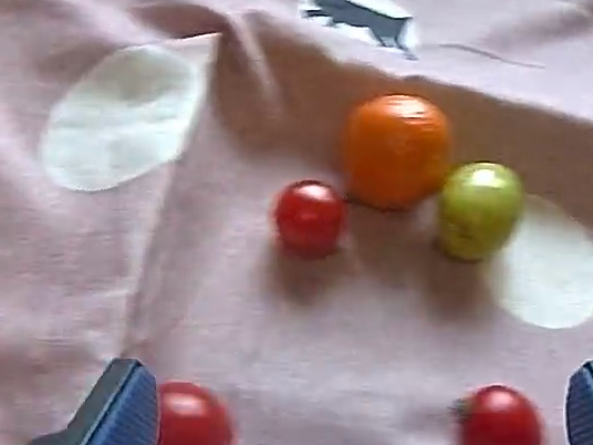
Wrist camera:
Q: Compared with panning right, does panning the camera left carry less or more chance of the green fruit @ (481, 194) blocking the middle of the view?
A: less
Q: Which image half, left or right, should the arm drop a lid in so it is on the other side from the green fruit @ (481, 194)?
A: left
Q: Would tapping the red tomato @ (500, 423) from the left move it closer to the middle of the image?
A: no
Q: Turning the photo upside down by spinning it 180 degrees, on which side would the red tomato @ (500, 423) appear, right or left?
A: left
